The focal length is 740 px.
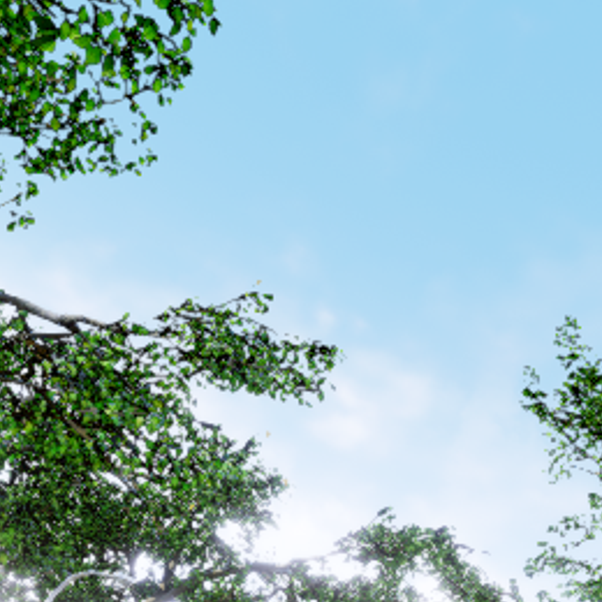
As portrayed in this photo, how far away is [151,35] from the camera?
7.48 metres

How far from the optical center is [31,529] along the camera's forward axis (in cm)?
1794

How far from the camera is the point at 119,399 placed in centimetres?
927

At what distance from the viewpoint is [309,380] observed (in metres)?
13.9

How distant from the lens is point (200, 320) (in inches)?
596
